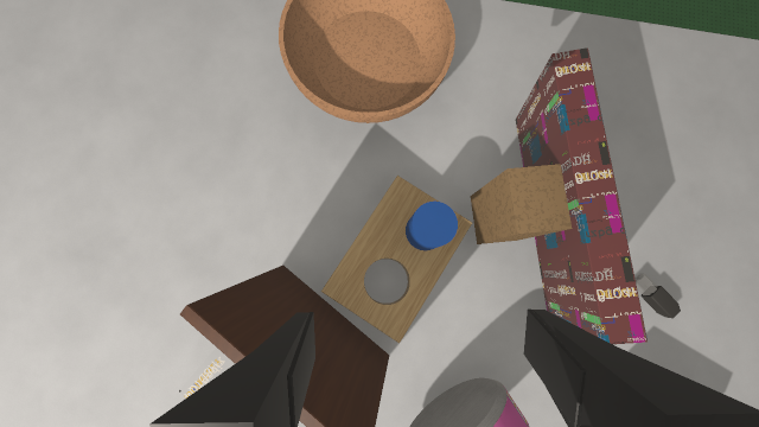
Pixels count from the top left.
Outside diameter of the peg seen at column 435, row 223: 0.032 metres
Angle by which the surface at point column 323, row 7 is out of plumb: 41 degrees
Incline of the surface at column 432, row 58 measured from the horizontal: 47 degrees
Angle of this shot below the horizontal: 81 degrees
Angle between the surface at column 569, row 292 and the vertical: 10 degrees
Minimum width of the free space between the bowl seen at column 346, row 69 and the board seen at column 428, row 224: 0.046 metres
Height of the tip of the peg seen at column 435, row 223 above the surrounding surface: 0.046 metres
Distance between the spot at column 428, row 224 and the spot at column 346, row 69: 0.172 metres
